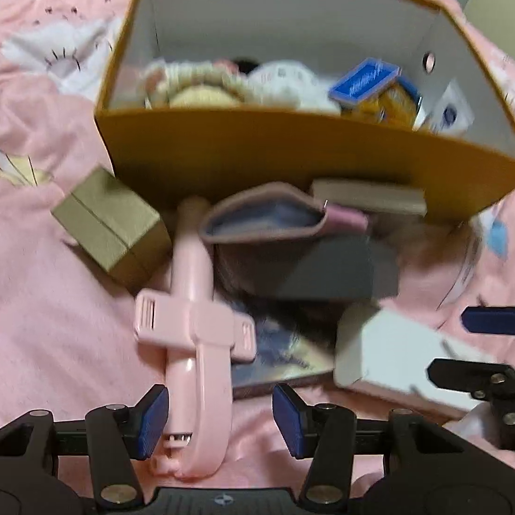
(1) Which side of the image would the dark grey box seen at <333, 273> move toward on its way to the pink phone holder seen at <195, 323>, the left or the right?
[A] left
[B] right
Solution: A
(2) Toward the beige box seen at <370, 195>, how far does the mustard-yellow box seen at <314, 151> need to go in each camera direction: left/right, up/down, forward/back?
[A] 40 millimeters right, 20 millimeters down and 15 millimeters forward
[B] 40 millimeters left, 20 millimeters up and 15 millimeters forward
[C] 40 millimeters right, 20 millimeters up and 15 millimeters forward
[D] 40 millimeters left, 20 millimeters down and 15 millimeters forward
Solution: A
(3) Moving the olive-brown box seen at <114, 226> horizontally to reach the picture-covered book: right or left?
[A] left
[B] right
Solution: B
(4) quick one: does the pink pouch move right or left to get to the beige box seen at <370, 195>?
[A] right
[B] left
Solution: A
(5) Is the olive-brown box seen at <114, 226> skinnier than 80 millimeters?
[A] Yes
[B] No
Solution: A
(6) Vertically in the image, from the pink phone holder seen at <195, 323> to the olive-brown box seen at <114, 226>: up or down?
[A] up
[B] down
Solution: A
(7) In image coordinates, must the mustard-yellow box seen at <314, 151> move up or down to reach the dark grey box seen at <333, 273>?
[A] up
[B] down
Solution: B
